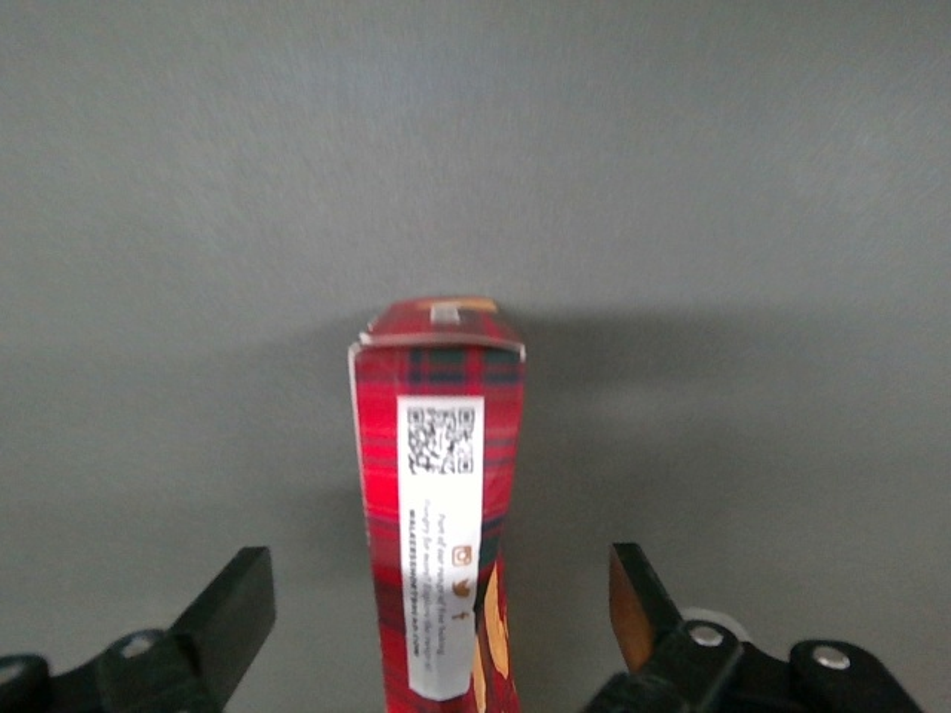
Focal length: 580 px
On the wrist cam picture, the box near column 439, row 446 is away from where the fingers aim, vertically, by 4 cm up.
